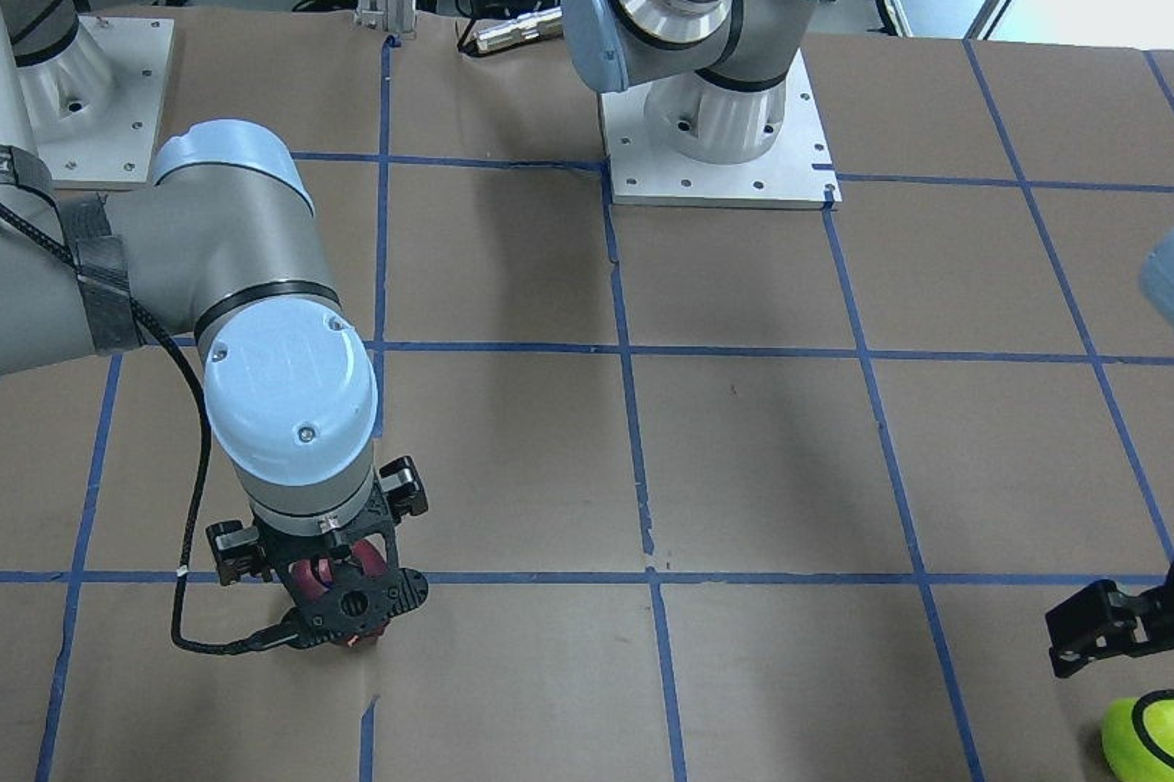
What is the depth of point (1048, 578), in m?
0.88
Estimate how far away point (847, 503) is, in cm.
90.9
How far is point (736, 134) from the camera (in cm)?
106.9
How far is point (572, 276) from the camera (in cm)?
102.8
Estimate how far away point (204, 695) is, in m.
0.80
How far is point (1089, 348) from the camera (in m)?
1.01
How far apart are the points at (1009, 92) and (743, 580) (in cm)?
75.2
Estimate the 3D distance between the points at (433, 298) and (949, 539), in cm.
52.8
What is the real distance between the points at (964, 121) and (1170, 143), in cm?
23.6
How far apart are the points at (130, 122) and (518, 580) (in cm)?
65.6
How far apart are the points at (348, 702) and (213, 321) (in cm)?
40.7
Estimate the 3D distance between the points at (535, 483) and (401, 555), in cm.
13.9
